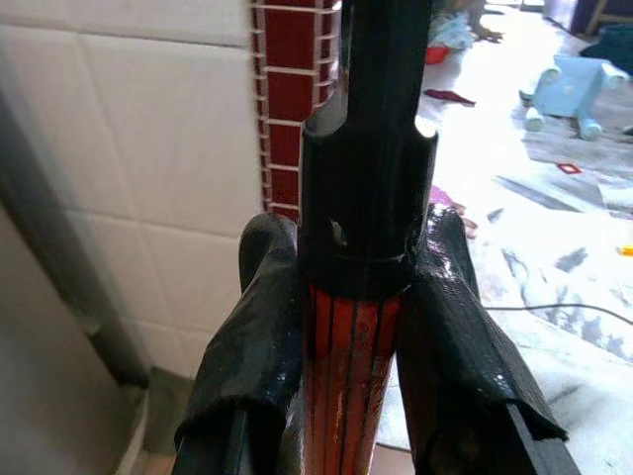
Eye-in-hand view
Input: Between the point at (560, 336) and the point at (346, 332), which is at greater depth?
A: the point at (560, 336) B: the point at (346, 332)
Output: A: the point at (560, 336)
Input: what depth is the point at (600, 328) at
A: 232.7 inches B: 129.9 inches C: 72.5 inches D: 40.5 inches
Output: D: 40.5 inches
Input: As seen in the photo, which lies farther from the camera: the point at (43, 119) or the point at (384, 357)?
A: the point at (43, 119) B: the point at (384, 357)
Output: A: the point at (43, 119)
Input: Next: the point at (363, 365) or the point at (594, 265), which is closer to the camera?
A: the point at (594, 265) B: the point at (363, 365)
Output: B: the point at (363, 365)
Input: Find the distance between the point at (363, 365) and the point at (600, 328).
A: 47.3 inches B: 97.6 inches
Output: A: 47.3 inches
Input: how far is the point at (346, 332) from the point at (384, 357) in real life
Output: 0.5 inches
